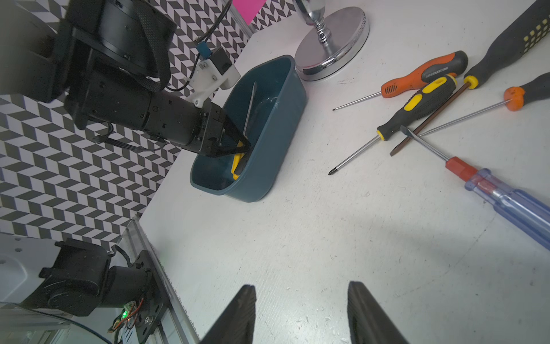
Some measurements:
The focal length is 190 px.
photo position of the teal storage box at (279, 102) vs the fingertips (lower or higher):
Higher
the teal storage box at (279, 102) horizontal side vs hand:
Left
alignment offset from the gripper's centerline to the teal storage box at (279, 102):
1.4cm to the left, then 5.7cm up
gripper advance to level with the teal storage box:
22.7cm
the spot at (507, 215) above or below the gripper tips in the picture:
Above
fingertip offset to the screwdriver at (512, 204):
15.6cm to the right, then 1.4cm up, then 5.1cm forward
